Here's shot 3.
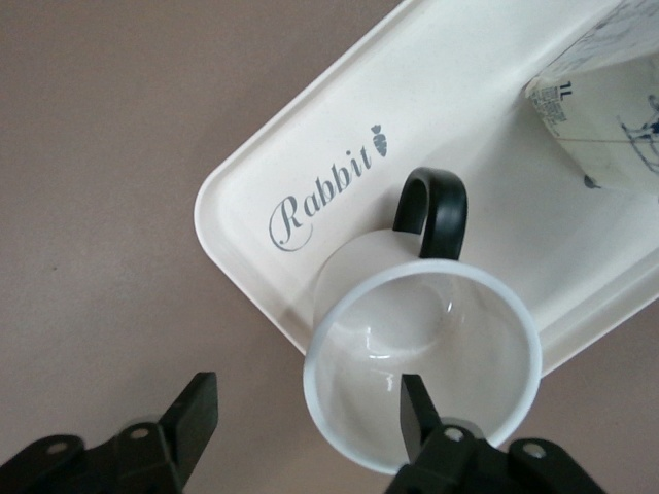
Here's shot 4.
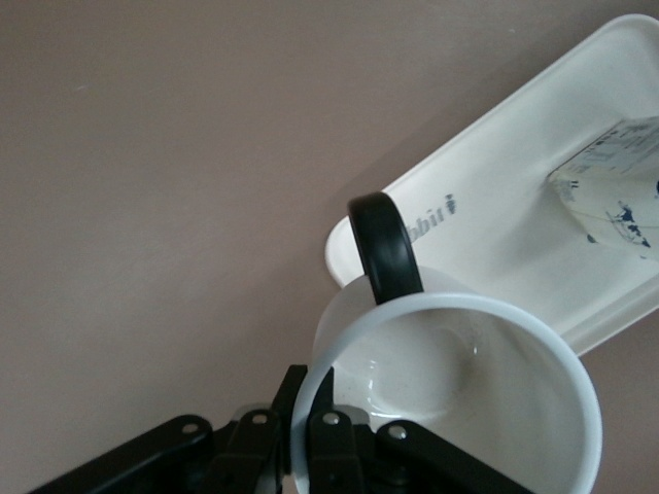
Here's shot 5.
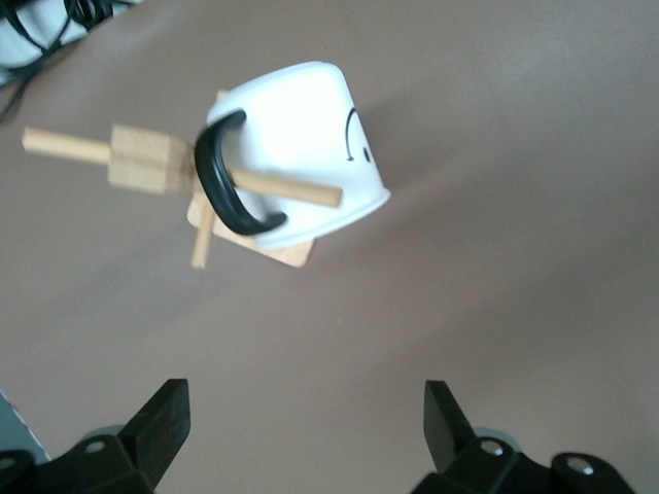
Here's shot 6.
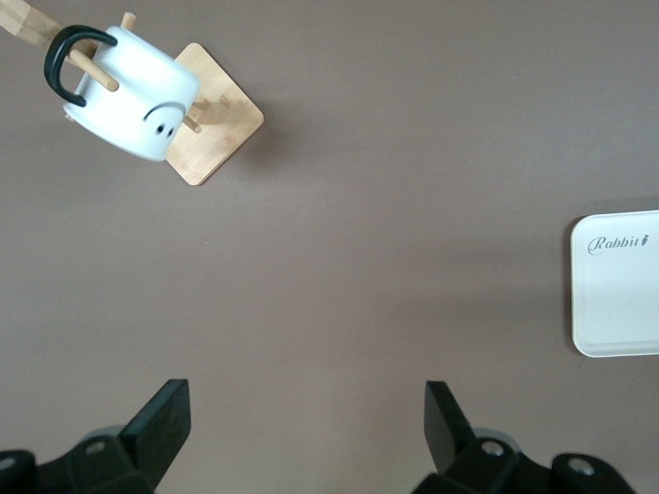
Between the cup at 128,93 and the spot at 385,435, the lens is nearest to the cup at 128,93.
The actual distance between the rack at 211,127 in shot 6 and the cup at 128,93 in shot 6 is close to 29.5 centimetres.
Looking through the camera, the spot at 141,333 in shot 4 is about 36.2 centimetres away.
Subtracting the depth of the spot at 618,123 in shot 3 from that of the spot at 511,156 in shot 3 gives 5.9 centimetres.
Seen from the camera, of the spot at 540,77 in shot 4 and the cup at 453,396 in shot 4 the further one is the spot at 540,77 in shot 4.
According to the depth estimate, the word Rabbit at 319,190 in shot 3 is 22.2 centimetres from the camera.
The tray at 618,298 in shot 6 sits 60.7 centimetres from the camera.
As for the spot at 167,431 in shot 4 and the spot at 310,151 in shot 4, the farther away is the spot at 310,151 in shot 4.
